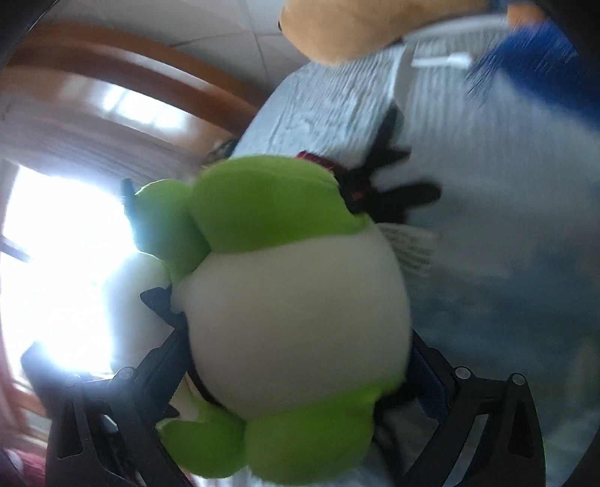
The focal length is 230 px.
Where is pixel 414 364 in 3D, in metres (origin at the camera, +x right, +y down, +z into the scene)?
(0.048, 0.044, 0.077)

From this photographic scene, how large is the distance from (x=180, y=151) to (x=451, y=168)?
1496 mm

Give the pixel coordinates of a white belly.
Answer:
(300, 314)

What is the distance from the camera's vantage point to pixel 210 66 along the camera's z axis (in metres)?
0.416

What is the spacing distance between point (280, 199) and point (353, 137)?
0.154 meters

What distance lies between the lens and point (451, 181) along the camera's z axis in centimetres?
11.1

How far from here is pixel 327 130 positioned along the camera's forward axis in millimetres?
226

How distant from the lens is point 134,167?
1.089m

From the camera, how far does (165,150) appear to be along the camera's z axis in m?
1.197

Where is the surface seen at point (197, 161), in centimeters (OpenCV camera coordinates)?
(-58.7, -56.8, 121.4)

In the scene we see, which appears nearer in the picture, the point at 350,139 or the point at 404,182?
the point at 404,182

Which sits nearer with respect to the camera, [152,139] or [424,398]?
[424,398]

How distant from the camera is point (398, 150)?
0.147 metres

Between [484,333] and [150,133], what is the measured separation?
1.046m

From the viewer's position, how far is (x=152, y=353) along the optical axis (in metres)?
0.076

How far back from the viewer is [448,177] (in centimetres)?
11.3

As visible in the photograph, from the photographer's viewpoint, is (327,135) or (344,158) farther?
(327,135)

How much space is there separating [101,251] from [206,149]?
37.31 inches
